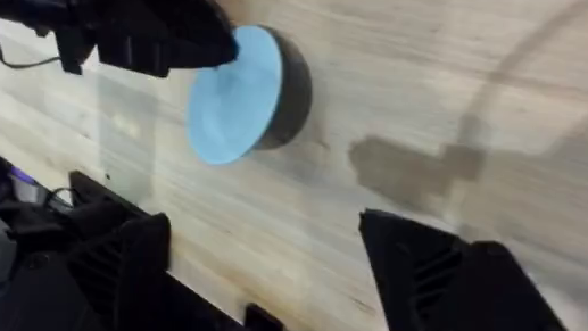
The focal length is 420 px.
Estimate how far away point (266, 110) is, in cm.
32.5
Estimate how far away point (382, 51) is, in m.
0.280
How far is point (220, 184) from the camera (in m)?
0.420
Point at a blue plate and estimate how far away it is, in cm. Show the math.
Location: (235, 90)
Edge pixels: (209, 163), (261, 27)
Span in the image = sqrt((261 - 209)^2 + (163 - 27)^2) = 146 px
Physical span: about 11.5 cm
Depth = focal length * physical span / span in the image = 420 * 11.5 / 146 = 33.1 cm
